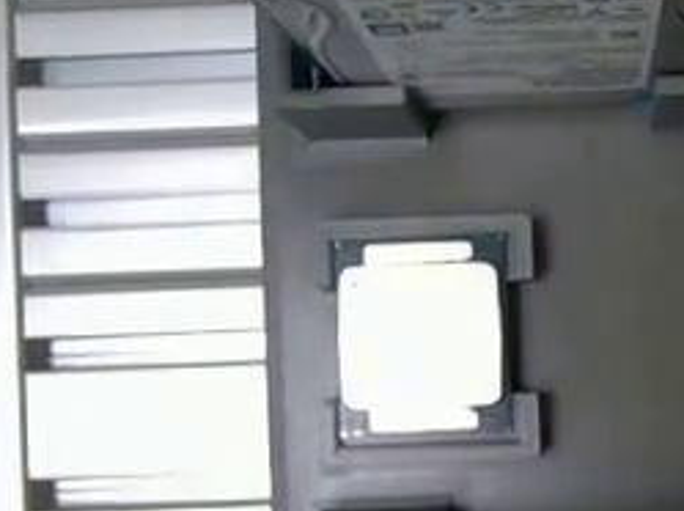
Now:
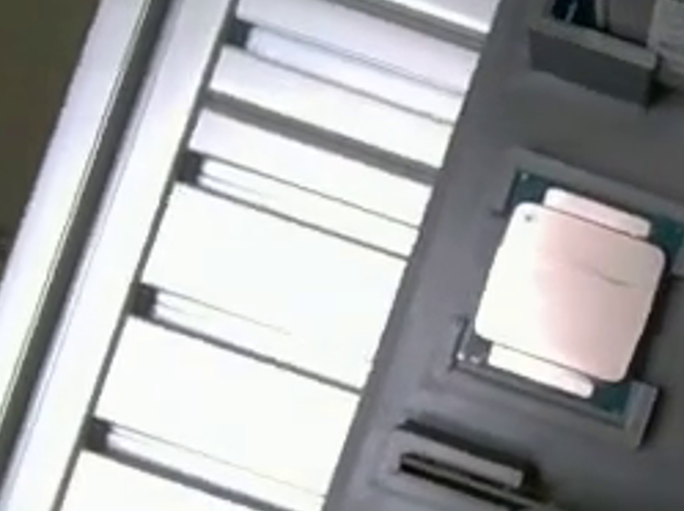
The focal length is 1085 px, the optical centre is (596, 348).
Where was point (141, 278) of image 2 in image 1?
[30, 475]
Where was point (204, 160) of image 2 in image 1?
[49, 343]
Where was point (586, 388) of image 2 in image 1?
[471, 419]
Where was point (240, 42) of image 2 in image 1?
[39, 221]
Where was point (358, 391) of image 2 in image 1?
[268, 501]
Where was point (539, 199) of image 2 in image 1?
[359, 260]
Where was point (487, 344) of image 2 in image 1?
[363, 414]
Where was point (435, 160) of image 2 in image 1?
[256, 261]
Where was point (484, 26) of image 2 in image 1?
[254, 118]
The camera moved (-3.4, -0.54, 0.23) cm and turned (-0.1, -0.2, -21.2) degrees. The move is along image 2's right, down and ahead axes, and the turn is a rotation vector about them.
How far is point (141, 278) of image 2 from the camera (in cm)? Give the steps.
In image 1: (30, 475)
Lens distortion: small
With the camera's turn undone = (30, 475) rotated by (0.1, 0.2, 21.2) degrees = (27, 261)
Disparity in x = 27 - 141 = -114 px
Pixels from centre = 27 - 596 = -569 px
Depth = (focal length × move right - pixels from centre × move ahead) / disparity = (1085 × (-3.4) - (-569) × 0.23) / (-114) = (-3689 - (-130.87)) / (-114) = -3558.13 / (-114) = 31.2 cm
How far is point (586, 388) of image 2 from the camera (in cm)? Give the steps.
In image 1: (471, 419)
Lens distortion: small
With the camera's turn undone = (471, 419) rotated by (0.1, 0.2, 21.2) degrees = (458, 368)
Disparity in x = 458 - 586 = -128 px
Pixels from centre = 458 - 596 = -138 px
Depth = (focal length × move right - pixels from centre × move ahead) / disparity = (1085 × (-3.4) - (-138) × 0.23) / (-128) = (-3689 - (-31.74)) / (-128) = -3657.26 / (-128) = 28.6 cm
